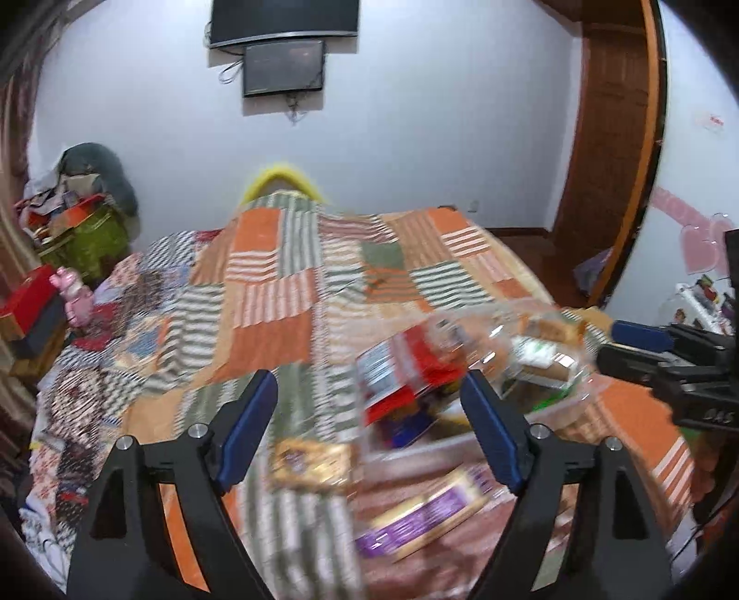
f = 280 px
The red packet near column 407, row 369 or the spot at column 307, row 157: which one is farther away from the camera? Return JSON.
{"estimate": "spot at column 307, row 157"}
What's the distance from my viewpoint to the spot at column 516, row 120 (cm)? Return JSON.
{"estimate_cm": 144.7}
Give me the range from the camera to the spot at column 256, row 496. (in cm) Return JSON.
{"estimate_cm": 20.4}
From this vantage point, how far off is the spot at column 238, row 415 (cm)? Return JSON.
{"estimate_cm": 7.8}
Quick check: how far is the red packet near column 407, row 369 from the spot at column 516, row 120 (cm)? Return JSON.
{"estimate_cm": 198.5}
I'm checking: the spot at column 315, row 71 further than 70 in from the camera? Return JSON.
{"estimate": false}
